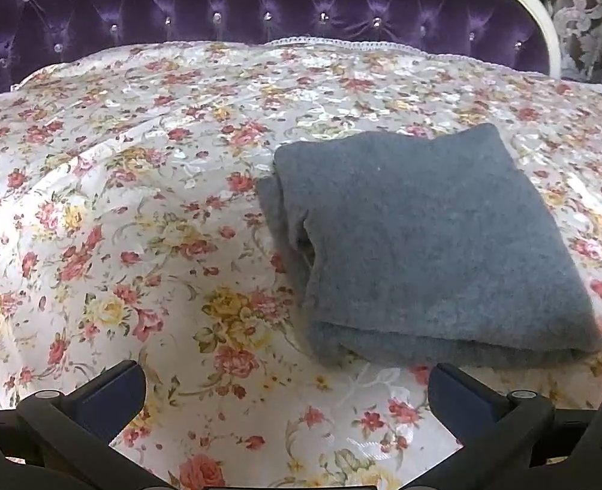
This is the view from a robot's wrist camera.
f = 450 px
Seen from the camera, the floral cloth located at 83,235 lies at a depth of 343 millimeters.
The camera sees the grey knitted garment located at 425,247 at a depth of 248 millimeters.
Depth-wise, of pixel 274,226 and pixel 425,11, the nearer is pixel 274,226.
A string stretched from pixel 237,23 to the floral cloth located at 83,235 would measure 527 millimeters.
The distance between the lens and pixel 275,40 is 710 millimeters.
The distance from the grey knitted garment located at 425,247 to pixel 87,208 is 282 millimeters.
The z-distance from the camera to pixel 237,23 is 705 millimeters.
From where the picture was taken, pixel 85,409 is about 96 millimeters away.
